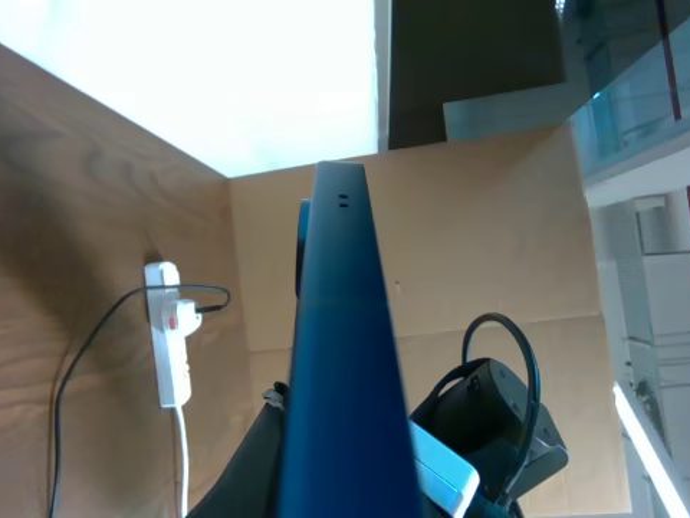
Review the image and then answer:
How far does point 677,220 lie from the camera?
2939 mm

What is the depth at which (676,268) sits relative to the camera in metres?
2.901

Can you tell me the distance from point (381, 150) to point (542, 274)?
42.9 cm

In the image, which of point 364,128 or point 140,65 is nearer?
point 140,65

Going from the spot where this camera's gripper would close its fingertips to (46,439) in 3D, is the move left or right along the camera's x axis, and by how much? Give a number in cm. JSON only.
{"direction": "left", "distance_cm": 27.6}

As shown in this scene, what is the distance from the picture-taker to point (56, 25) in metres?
0.418

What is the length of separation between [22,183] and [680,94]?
347.0 cm

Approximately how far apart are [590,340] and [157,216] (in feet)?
2.860

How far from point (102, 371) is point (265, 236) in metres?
0.593

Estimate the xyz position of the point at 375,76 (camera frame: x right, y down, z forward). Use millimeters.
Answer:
(43, -256, 659)

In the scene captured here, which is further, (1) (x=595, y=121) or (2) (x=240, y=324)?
(1) (x=595, y=121)

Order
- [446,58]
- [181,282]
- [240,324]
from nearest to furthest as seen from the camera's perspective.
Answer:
[181,282] → [446,58] → [240,324]

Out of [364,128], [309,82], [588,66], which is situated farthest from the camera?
[588,66]

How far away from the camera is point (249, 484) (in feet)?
0.203

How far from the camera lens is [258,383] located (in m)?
1.074

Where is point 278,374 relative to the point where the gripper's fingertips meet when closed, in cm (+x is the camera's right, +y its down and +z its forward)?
(-15.0, 23.2, 97.4)

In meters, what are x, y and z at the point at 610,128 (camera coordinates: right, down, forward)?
(1.788, -0.880, 3.224)

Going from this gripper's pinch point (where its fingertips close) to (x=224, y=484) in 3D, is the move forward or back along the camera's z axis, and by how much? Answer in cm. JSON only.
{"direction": "back", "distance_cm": 3.3}

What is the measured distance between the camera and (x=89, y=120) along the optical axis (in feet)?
1.841

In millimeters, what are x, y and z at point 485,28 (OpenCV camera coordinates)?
(270, -448, 914)

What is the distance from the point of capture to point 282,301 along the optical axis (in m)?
1.073

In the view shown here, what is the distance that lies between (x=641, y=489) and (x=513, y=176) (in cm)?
298.6

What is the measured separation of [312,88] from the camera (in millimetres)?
660

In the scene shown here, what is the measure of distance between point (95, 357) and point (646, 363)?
11.162 ft

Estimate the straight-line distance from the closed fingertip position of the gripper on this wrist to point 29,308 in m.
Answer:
0.439

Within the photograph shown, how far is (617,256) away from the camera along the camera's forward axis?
10.958 feet

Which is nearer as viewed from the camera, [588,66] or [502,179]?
[502,179]
